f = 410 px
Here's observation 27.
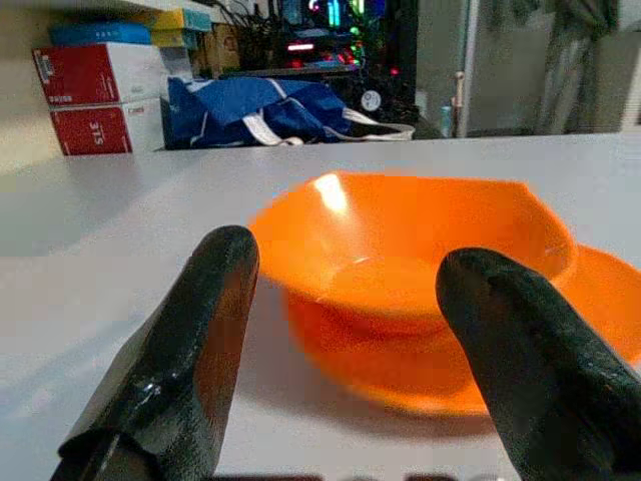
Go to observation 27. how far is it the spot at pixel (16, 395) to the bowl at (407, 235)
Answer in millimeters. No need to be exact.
249
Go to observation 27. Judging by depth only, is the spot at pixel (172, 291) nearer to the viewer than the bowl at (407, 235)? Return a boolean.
true
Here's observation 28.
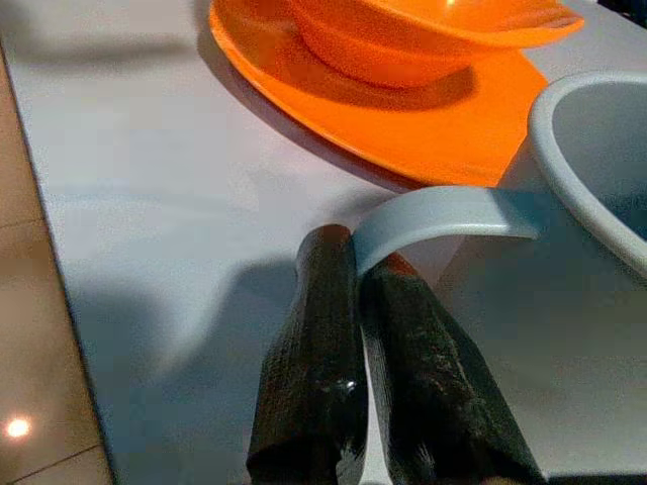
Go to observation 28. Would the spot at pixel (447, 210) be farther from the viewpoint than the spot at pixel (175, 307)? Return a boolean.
false
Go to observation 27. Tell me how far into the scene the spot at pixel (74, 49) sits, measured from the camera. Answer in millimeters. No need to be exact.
728
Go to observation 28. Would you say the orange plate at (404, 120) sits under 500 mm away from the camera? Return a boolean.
true
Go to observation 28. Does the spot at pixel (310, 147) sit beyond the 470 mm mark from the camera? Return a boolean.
false
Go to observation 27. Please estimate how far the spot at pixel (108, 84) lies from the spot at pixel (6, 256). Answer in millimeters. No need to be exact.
488
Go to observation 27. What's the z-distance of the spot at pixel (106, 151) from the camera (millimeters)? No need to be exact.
791
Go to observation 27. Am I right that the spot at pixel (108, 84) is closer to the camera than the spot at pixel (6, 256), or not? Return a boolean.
false
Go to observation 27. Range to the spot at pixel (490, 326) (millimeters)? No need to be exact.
79
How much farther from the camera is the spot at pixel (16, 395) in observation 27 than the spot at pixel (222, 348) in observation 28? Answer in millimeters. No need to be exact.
86
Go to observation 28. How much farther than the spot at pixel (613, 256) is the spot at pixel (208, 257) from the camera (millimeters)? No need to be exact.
68
